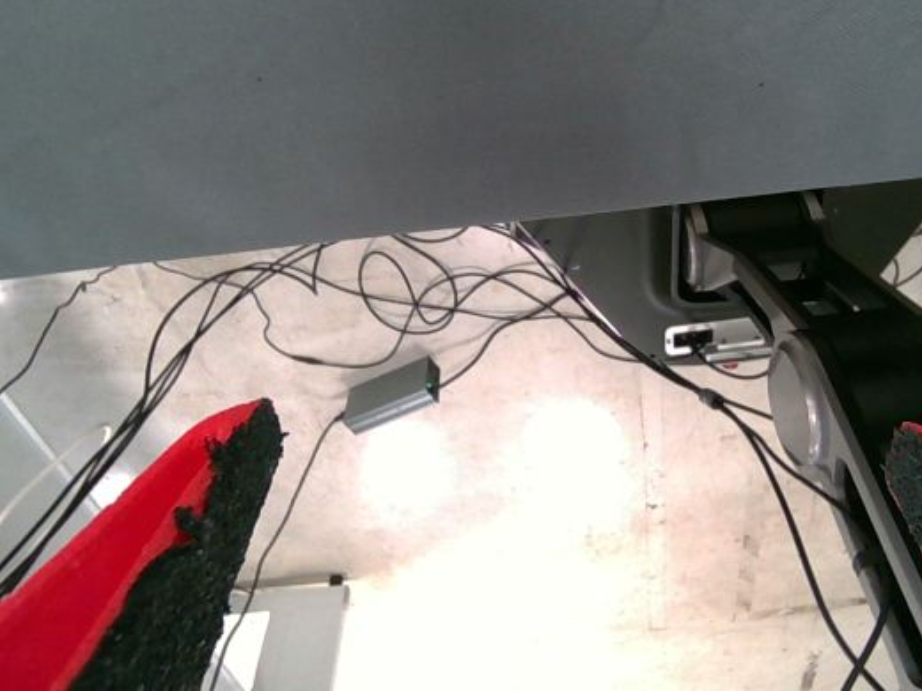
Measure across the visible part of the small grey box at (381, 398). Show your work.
Physical size ≈ 21.5 cm
Edges: (344, 414), (439, 375)
Size in pixels = √((439 − 344)² + (414 − 375)²) = 103 px
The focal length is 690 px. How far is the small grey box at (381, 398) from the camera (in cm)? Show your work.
Distance = focal length × physical size / size in pixels = 690 × 21.5 / 103 = 144.0 cm
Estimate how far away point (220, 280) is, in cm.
127.7
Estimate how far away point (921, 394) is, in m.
0.50
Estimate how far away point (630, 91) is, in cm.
21.7
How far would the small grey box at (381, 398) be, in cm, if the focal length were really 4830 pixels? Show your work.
Distance = focal length × physical size / size in pixels = 4830 × 21.5 / 103 = 1008.2 cm
